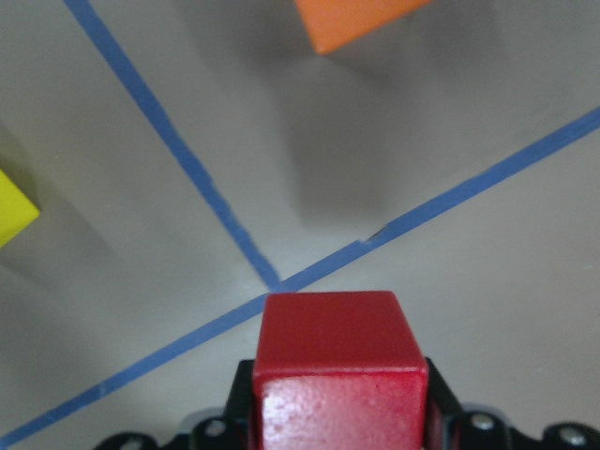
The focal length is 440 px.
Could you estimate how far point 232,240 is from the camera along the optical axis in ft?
0.78

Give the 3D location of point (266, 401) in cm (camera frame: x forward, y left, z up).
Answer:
(12.4, 1.0, -5.0)

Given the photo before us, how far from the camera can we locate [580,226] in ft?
0.75

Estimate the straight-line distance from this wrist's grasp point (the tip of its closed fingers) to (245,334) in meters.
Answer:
0.11

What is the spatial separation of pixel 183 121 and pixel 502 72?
6.03 inches

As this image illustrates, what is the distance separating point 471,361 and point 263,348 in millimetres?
177

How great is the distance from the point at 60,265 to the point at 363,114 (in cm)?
18.7

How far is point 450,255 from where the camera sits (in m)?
0.24

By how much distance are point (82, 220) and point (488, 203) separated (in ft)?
0.71

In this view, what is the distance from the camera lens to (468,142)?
0.702 feet

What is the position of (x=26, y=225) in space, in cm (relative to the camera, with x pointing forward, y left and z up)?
(22.7, 14.4, 0.0)

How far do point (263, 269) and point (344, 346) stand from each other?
0.387ft

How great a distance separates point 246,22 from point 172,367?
20.3 cm

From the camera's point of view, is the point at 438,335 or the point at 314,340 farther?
the point at 438,335

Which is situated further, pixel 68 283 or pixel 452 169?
pixel 68 283

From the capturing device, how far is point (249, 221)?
234 mm

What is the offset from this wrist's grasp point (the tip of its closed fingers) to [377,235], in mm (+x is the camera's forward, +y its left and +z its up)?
(74, -29, 52)

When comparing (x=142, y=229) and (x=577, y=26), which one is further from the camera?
(x=142, y=229)

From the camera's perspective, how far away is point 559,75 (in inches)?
7.91

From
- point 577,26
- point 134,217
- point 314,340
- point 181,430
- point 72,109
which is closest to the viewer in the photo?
point 314,340

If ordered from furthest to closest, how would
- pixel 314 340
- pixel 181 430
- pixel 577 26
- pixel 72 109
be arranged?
pixel 181 430
pixel 72 109
pixel 577 26
pixel 314 340

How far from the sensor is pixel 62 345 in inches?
10.55

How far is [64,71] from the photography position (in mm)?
209

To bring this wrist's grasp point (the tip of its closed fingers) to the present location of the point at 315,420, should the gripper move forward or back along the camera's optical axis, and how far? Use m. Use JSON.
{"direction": "back", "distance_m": 0.033}

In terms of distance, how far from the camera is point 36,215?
0.23 metres

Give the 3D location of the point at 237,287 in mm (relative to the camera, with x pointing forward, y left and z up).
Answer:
(249, 37, -36)

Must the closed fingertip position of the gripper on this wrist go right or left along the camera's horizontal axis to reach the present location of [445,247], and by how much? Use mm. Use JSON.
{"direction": "right", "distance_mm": 66}
